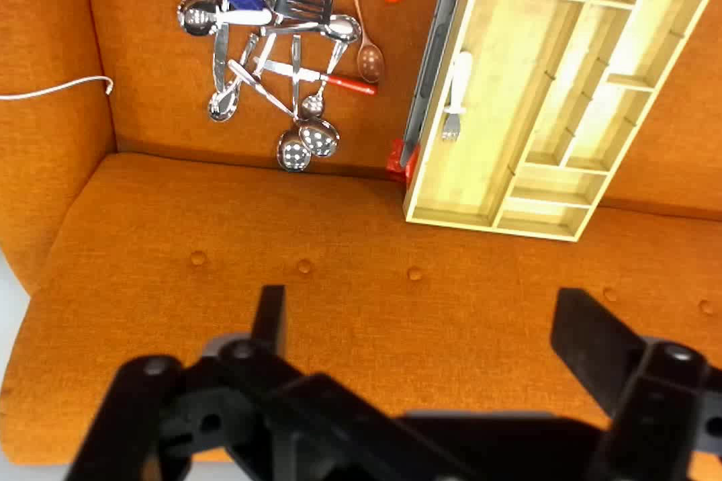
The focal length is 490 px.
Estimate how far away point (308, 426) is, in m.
0.087
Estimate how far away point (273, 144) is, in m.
0.914
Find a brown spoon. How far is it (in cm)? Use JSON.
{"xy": [371, 59], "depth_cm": 80.2}
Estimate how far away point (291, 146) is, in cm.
90.6
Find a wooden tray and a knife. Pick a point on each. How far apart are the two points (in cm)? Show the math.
Wooden tray: pixel (574, 56), depth ≈ 68.1 cm
Knife: pixel (279, 68), depth ≈ 81.9 cm
Offset in the image plane ≈ 42.4 cm
Depth offset = 81.9 − 68.1 = 13.8 cm
Distance = √(offset in the image plane² + depth offset²) = √(42.4² + 13.8²) = 44.6 cm
